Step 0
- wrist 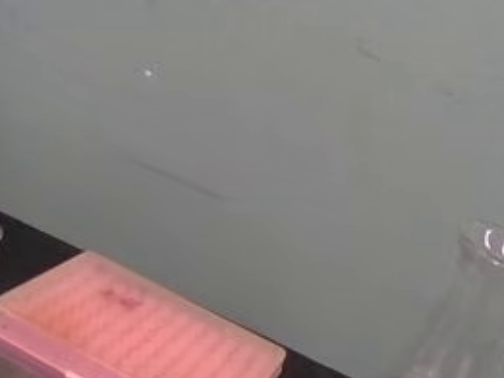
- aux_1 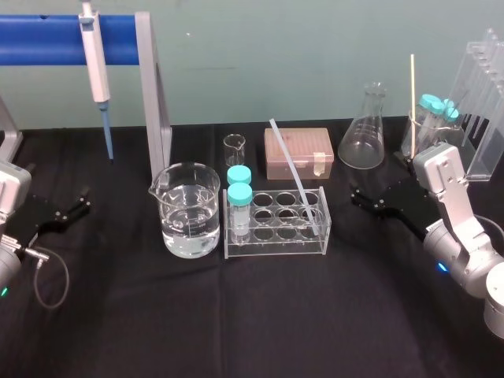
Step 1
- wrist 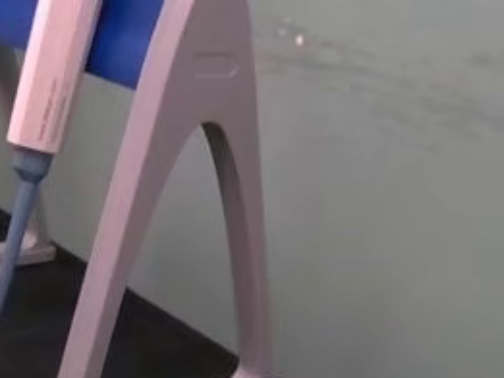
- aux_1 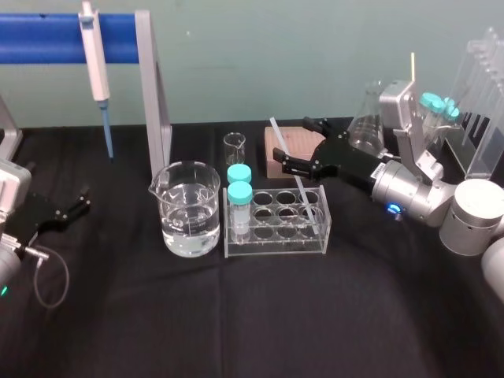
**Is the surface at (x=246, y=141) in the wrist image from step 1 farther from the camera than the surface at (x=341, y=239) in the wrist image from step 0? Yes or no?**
No.

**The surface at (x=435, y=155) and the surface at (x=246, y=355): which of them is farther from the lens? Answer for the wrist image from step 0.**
The surface at (x=435, y=155).

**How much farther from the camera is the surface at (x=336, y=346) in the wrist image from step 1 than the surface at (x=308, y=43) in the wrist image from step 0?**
15.3 centimeters.

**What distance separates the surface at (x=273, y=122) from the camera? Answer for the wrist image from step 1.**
About 87.2 centimeters.

